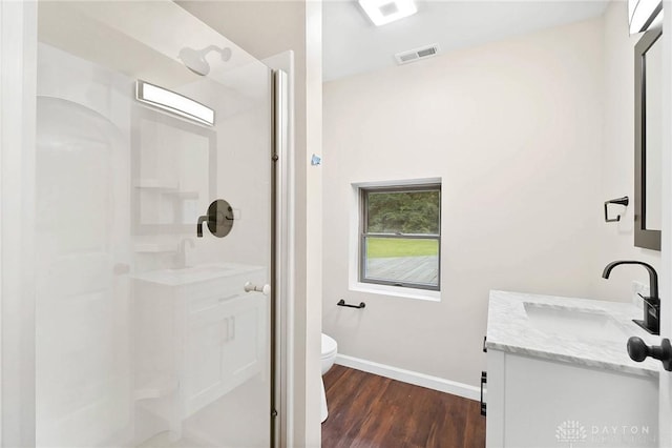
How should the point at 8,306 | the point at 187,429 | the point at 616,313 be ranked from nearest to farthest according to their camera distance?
1. the point at 8,306
2. the point at 187,429
3. the point at 616,313

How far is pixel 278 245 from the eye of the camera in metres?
1.22

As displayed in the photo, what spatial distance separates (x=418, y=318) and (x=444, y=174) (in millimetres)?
1097

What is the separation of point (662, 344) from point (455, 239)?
1.45 metres

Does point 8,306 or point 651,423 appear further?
point 651,423

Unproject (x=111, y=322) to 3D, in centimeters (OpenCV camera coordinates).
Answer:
(-85, 37, 110)

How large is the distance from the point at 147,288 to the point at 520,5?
238 cm

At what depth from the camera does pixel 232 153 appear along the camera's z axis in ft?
3.70

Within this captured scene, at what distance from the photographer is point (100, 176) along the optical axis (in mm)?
998

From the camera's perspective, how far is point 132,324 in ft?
3.56

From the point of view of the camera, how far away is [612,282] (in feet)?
5.22

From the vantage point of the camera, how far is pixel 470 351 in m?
2.03

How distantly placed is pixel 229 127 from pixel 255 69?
271mm

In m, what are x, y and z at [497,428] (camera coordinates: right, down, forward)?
(0.56, 0.71, 1.01)

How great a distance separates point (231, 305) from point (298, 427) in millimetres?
605

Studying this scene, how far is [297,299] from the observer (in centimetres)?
123

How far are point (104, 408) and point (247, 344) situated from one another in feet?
1.93

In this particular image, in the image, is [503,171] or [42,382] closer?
[42,382]

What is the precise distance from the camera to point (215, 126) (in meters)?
1.08

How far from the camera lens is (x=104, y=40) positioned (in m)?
0.89

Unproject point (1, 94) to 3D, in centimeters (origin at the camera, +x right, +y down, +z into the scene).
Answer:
(-52, -20, 45)

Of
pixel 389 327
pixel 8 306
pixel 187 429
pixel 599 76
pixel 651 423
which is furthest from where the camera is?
pixel 389 327

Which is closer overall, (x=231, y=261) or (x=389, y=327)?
(x=231, y=261)
